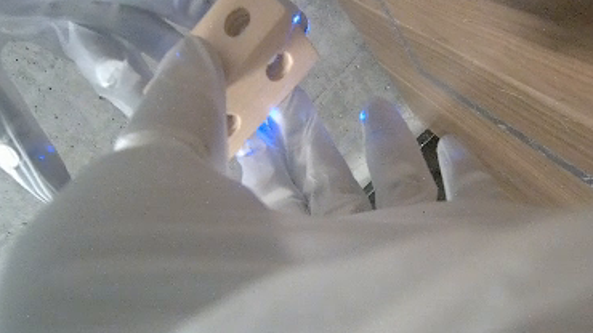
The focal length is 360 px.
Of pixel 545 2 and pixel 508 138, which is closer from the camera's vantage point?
pixel 545 2

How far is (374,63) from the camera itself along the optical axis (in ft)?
2.395

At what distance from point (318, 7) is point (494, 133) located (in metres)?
0.393

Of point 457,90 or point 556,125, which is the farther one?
point 457,90

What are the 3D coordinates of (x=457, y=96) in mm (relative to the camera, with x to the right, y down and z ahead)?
(196, -77, 416)

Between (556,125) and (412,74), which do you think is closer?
(556,125)

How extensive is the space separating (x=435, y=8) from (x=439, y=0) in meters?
0.019

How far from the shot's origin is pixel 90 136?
2.191 ft

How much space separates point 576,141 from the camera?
24.3cm

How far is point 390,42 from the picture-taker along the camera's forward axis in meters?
0.512

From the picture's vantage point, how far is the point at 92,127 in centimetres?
66.0

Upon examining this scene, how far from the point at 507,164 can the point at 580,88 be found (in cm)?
24.9

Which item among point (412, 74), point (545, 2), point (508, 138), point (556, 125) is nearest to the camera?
point (545, 2)

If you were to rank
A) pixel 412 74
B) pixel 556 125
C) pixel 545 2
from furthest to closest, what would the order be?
pixel 412 74 > pixel 556 125 > pixel 545 2

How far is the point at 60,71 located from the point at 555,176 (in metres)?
0.686

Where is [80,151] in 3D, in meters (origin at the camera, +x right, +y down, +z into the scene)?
(-0.364, -0.022, 0.675)

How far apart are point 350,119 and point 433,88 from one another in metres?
0.310

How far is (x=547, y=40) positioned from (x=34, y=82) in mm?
678

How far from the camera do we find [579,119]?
8.64 inches

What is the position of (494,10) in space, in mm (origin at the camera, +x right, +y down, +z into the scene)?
(130, -93, 224)

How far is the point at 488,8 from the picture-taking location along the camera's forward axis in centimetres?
23.0

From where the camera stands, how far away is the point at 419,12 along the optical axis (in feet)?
1.118

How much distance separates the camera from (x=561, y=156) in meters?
0.276
